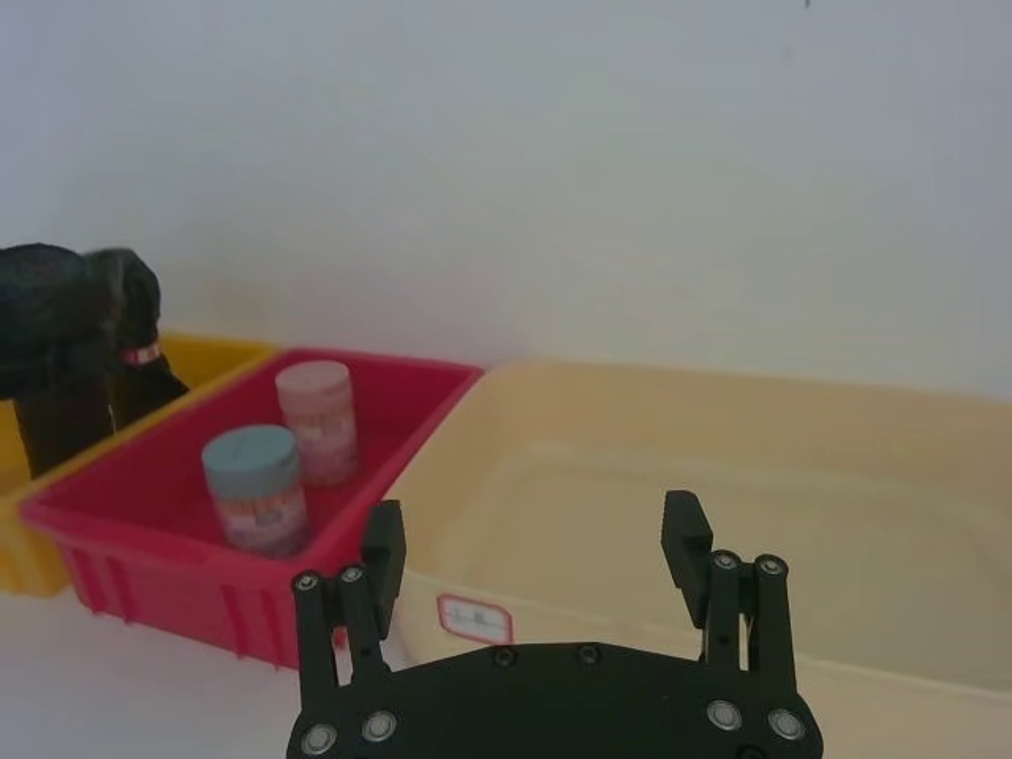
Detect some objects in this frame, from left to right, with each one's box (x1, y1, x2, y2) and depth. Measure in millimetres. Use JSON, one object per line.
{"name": "yellow plastic bin", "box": [0, 334, 274, 596], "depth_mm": 340}
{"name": "red plastic bin", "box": [22, 349, 481, 667], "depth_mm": 298}
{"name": "jar with blue lid", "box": [202, 425, 308, 558], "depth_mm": 323}
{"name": "jar with pink lid", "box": [275, 361, 357, 485], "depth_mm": 416}
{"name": "beige plastic bin", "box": [391, 362, 1012, 759], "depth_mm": 421}

